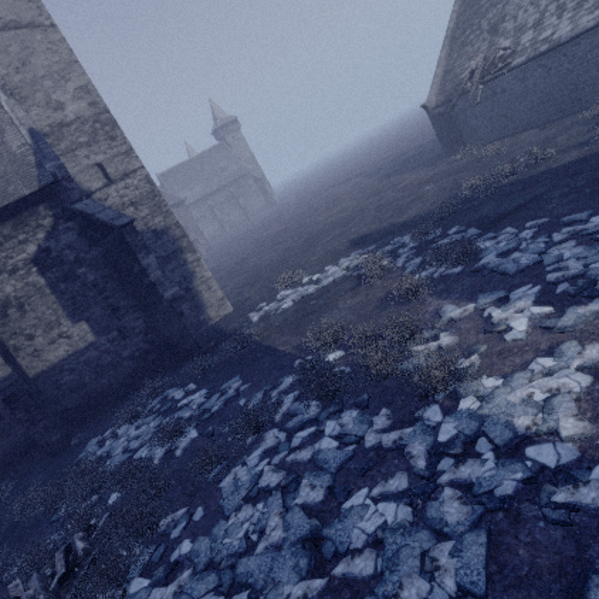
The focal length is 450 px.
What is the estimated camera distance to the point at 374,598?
165 inches

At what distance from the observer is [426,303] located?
9605mm

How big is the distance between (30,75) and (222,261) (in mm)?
23477

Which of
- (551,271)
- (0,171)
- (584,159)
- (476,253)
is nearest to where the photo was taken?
(551,271)

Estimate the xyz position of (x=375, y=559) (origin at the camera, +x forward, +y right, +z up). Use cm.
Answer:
(454, 76, -260)

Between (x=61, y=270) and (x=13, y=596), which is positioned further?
(x=61, y=270)

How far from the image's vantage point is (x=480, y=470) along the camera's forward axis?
15.9ft

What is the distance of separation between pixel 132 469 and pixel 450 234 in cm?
1003

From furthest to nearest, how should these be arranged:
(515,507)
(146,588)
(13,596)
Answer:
1. (13,596)
2. (146,588)
3. (515,507)

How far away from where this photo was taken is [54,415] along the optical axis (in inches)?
556

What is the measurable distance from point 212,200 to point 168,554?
230 feet

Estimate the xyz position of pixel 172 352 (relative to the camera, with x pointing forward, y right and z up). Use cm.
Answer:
(1553, -431, -180)

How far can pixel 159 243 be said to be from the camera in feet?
57.9

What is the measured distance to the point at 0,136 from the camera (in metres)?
14.5

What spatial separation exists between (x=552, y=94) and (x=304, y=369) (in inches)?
712

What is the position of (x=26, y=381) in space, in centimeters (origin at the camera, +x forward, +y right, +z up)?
(1368, -814, -243)

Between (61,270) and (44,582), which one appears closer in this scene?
(44,582)

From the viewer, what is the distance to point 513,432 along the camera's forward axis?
16.6ft

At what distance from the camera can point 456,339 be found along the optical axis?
24.6 ft

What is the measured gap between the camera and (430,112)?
2538 cm

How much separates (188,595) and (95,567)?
6.42 ft

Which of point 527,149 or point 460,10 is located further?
point 460,10

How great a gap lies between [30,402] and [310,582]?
37.6 feet
